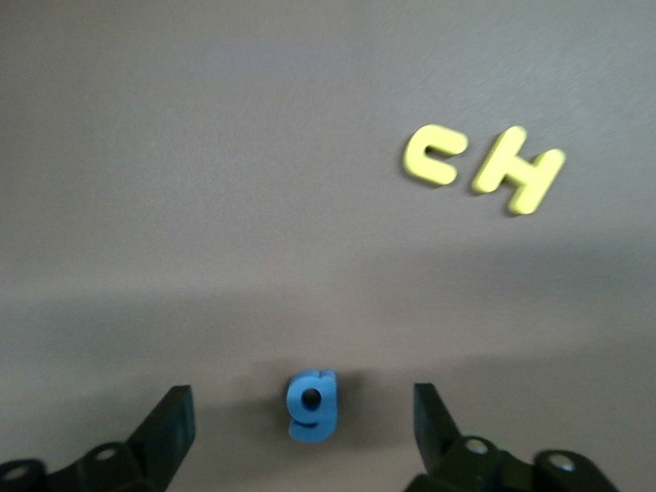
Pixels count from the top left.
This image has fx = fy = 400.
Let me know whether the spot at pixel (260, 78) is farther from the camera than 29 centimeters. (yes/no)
no
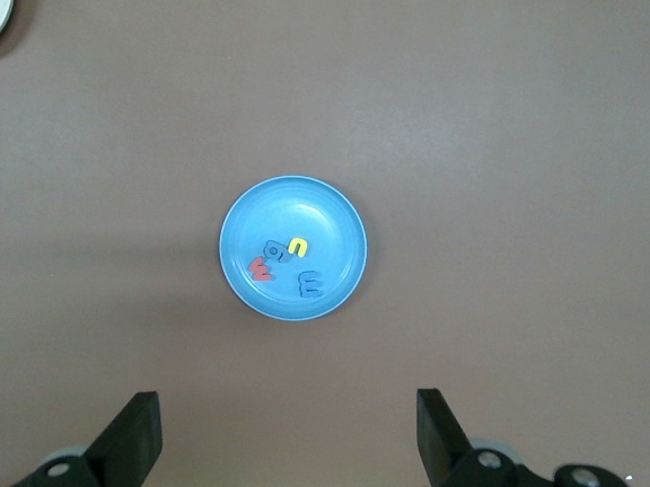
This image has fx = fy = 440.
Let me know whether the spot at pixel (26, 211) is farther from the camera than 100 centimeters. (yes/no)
no
